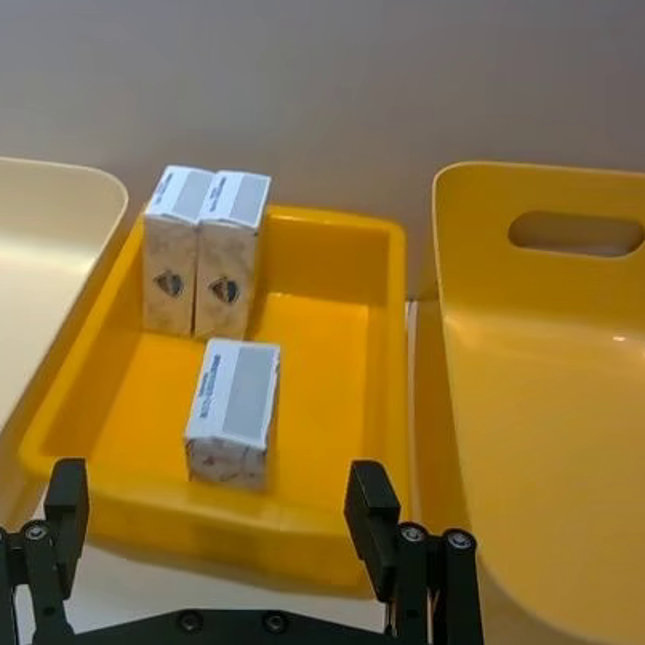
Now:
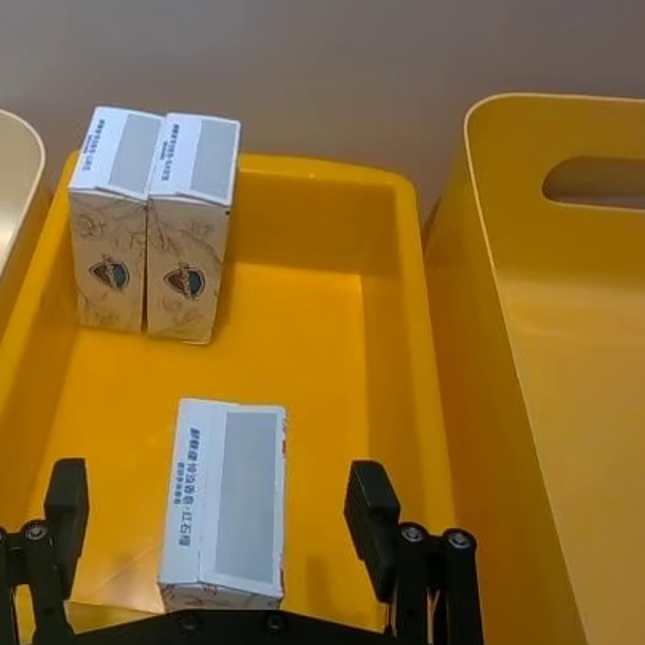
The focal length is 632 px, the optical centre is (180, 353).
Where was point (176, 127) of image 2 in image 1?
[224, 179]
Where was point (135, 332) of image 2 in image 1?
[185, 335]
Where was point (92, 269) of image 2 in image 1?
[155, 279]
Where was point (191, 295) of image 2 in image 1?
[228, 301]
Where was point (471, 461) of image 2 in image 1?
[422, 406]
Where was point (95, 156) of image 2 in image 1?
[164, 195]
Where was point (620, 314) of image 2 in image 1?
[587, 345]
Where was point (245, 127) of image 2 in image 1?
[276, 182]
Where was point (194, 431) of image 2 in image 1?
[216, 356]
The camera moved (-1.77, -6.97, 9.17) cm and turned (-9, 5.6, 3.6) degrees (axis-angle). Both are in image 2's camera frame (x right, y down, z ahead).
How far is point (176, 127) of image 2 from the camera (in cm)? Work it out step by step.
In image 1: (224, 179)
Lens distortion: small
Without the rotation = (224, 179) rotated by (9, -5.6, -3.6) degrees = (148, 66)
Shift in y = 66 - 127 = -61 px
Pixels from centre = 66 - 353 = -287 px
Depth = (focal length · move down - pixels from centre · move ahead) / shift = (632 · (-6.97) - (-287) · 9.17) / (-61) = (-4405.04 - (-2631.79)) / (-61) = -1773.25 / (-61) = 29.1 cm
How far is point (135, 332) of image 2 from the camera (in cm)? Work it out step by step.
In image 1: (185, 335)
Lens distortion: small
Without the rotation = (185, 335) rotated by (9, -5.6, -3.6) degrees = (118, 236)
Shift in y = 236 - 332 = -96 px
Pixels from centre = 236 - 353 = -117 px
Depth = (focal length · move down - pixels from centre · move ahead) / shift = (632 · (-6.97) - (-117) · 9.17) / (-96) = (-4405.04 - (-1072.89)) / (-96) = -3332.15 / (-96) = 34.7 cm
